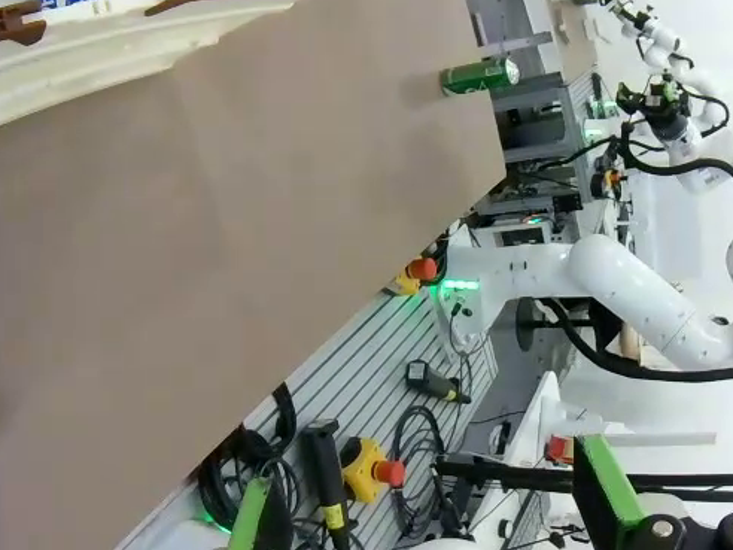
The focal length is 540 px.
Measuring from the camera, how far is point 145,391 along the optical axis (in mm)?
448

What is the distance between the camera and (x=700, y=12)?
342.0 cm

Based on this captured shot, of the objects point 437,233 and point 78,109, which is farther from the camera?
point 437,233

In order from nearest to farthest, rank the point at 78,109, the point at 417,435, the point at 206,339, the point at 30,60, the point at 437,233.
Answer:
1. the point at 30,60
2. the point at 78,109
3. the point at 206,339
4. the point at 437,233
5. the point at 417,435

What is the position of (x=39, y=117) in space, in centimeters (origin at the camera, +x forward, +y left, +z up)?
(37.0, 26.6, 13.2)

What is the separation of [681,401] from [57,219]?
3.725 m

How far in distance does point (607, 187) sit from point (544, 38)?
935mm

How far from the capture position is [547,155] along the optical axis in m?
2.807

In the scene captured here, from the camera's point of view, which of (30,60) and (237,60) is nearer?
(30,60)

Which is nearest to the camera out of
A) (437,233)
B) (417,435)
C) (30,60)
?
(30,60)

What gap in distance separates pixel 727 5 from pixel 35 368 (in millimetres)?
4792

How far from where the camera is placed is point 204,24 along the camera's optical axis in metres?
0.343

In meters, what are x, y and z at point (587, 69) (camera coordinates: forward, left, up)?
(2.865, -1.282, 1.253)

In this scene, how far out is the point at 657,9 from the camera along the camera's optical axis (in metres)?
3.654

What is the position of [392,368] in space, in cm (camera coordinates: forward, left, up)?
(99.8, -4.8, -17.6)

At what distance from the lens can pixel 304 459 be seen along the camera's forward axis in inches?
30.29

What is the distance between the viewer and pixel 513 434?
1335 millimetres

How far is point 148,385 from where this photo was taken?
44.9cm

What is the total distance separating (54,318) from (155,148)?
18.0 cm

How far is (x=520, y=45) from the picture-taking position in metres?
2.643

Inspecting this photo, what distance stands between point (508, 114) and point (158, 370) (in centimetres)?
316.3

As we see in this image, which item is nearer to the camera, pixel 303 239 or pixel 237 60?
pixel 237 60

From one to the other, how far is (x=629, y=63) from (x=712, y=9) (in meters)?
0.983
